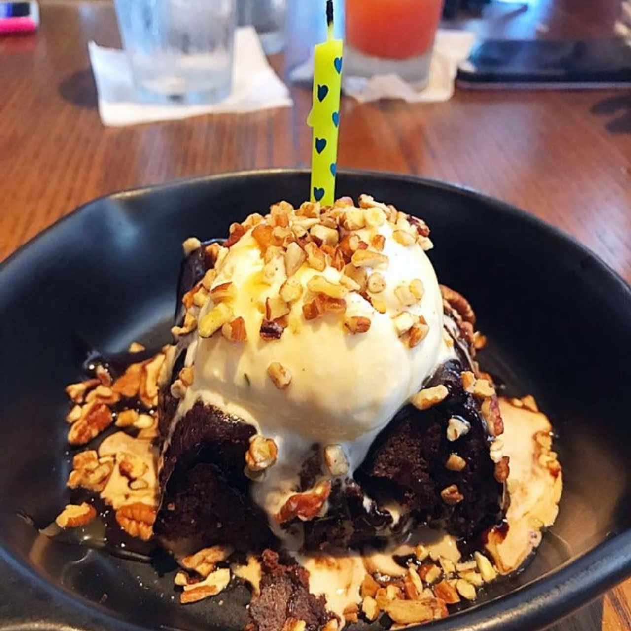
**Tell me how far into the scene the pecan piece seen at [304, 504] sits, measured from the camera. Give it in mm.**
299mm

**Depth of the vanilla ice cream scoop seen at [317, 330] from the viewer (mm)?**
291mm

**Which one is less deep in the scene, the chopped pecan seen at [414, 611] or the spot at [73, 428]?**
The chopped pecan seen at [414, 611]

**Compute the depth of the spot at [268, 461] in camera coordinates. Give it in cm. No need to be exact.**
29cm

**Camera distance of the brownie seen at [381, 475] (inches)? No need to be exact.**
12in

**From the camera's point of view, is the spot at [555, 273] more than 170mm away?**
Yes

